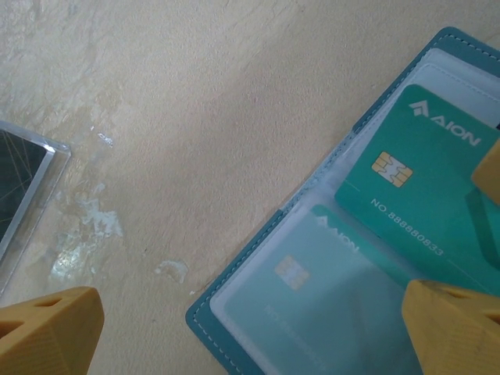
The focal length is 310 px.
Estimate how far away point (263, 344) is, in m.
0.111
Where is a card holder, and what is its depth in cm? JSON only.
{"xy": [268, 316], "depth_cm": 11.2}
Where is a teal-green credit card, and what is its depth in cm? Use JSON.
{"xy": [408, 187], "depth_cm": 8.9}
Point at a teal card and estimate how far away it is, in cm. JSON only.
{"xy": [311, 306], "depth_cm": 10.9}
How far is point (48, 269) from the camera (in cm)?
14.7
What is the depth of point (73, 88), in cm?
17.3
